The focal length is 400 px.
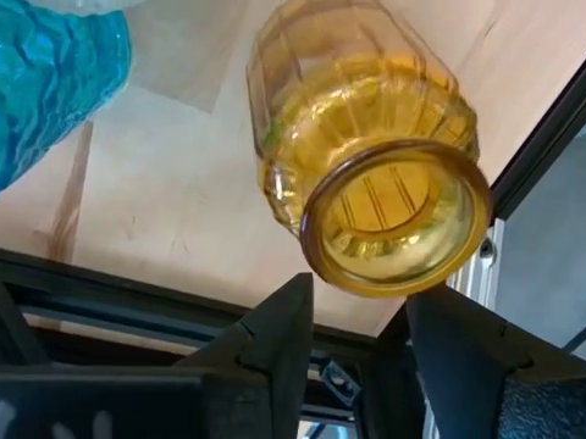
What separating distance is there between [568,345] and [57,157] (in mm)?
2038

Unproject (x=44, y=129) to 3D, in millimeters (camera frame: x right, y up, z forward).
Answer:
(-62, 22, 105)

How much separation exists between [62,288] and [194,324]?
0.066 m

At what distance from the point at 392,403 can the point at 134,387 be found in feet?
0.717

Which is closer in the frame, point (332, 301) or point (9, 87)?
point (9, 87)

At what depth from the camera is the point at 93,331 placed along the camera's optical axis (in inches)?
9.23

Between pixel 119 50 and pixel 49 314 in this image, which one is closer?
pixel 119 50

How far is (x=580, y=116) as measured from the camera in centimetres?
17.4

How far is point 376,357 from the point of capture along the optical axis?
24.4 cm

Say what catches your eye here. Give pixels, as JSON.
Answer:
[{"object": "amber vase", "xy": [363, 159]}]

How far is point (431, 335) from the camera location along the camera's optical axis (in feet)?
0.271

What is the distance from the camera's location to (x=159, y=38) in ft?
0.512

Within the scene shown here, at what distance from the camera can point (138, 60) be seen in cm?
16.1

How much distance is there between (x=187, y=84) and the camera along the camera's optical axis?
166 mm

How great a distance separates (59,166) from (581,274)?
5.614 feet

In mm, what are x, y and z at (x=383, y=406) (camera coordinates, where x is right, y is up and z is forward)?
(52, -106, 219)

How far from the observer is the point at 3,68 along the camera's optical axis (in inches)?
3.55

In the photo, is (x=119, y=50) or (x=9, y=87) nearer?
(x=9, y=87)
